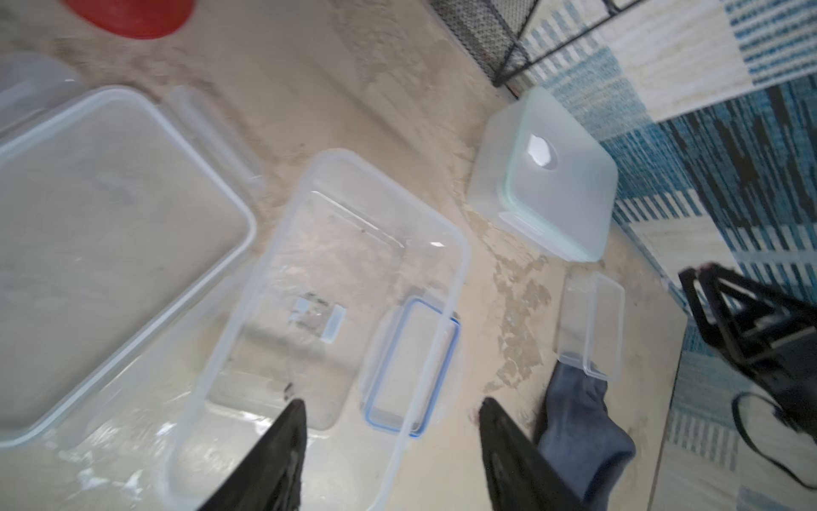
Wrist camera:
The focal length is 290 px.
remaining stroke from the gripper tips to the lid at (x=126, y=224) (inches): 4.9
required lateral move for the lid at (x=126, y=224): left
